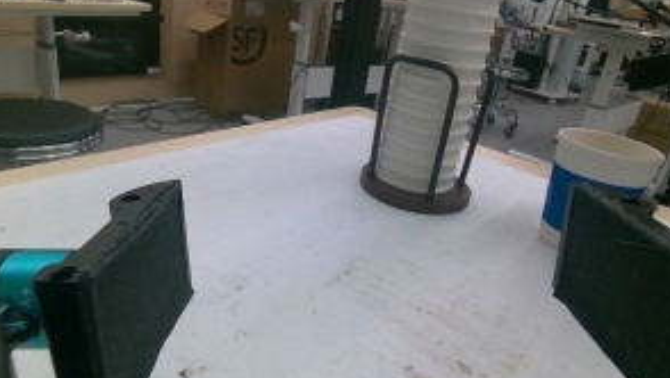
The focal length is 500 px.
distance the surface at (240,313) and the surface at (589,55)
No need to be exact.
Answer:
roughly 468 cm
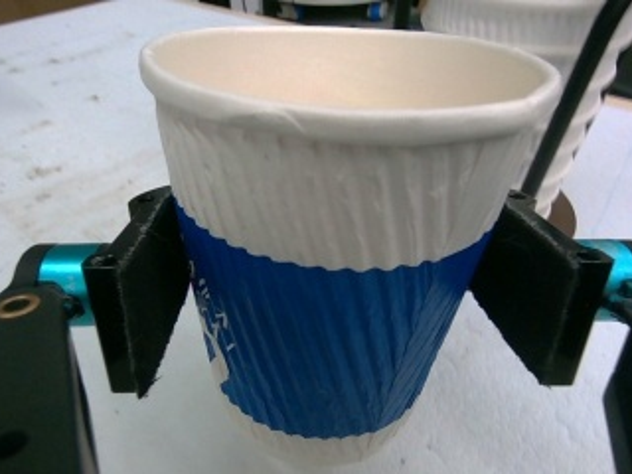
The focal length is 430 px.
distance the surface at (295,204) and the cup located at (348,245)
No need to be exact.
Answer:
roughly 1 cm
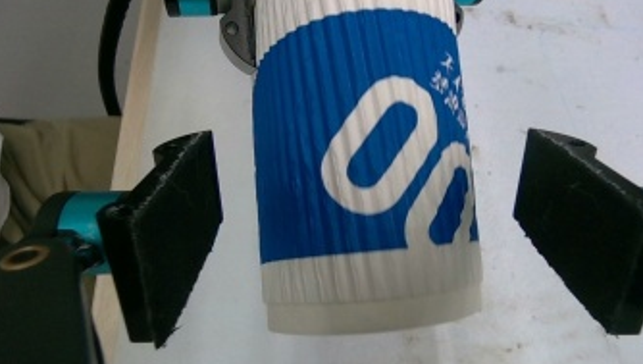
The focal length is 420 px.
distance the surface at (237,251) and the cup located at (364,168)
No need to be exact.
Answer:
roughly 16 cm
